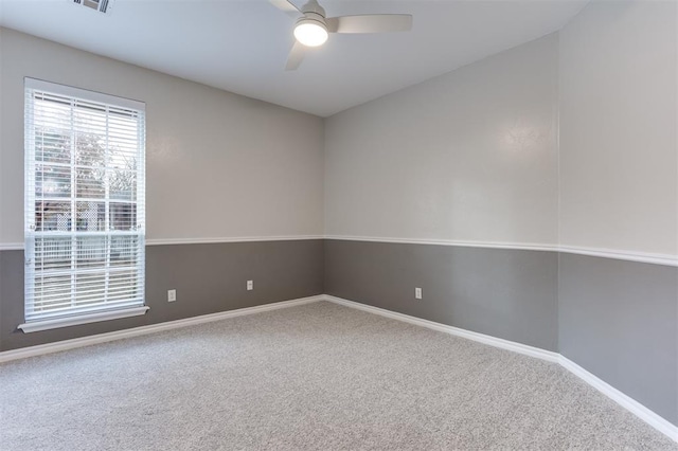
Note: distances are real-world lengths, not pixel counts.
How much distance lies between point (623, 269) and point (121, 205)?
161 inches

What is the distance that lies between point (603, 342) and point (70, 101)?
462 centimetres

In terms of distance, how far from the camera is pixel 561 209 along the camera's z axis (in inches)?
101

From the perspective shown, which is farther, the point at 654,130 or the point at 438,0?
the point at 438,0

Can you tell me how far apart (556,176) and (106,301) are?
4145 mm

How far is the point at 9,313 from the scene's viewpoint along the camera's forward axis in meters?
2.61

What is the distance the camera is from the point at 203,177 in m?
3.64

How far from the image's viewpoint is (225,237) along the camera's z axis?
3830 mm

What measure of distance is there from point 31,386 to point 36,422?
1.82 feet

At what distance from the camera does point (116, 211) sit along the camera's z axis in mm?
3135

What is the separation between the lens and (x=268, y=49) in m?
2.87

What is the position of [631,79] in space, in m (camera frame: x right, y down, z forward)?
(1.78, -0.89, 1.97)

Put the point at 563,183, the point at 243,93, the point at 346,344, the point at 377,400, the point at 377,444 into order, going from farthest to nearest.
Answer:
the point at 243,93
the point at 346,344
the point at 563,183
the point at 377,400
the point at 377,444

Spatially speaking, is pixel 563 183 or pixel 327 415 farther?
pixel 563 183

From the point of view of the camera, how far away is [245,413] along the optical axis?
6.25ft

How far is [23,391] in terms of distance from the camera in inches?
84.2

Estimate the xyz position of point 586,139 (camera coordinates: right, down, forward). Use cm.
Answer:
(177, -62, 233)

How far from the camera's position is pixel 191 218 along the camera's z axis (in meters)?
3.57

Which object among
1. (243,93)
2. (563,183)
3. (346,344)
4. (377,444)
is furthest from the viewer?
(243,93)

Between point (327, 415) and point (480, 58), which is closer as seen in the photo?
point (327, 415)

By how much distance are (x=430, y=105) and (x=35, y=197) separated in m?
3.75

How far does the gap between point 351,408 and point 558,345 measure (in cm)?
181

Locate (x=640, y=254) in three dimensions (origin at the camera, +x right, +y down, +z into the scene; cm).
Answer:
(177, 17, 191)
